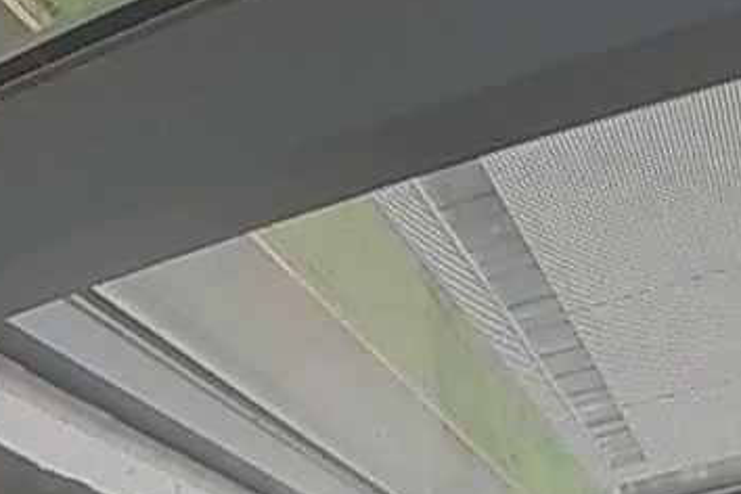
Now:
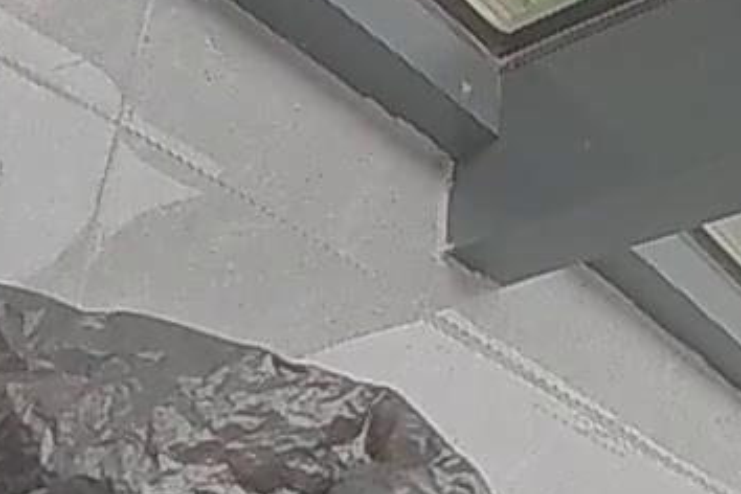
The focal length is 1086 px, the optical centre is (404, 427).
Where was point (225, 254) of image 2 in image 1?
out of view
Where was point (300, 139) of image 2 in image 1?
out of view
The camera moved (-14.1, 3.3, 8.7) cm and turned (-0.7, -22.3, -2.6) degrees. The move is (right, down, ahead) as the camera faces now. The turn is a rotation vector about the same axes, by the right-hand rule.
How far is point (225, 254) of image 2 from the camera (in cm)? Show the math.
Match in image 1: out of view, so can't triangulate
Estimated depth ≈ 55.6 cm
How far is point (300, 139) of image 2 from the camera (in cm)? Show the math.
Match in image 1: out of view, so can't triangulate
Estimated depth ≈ 61.4 cm
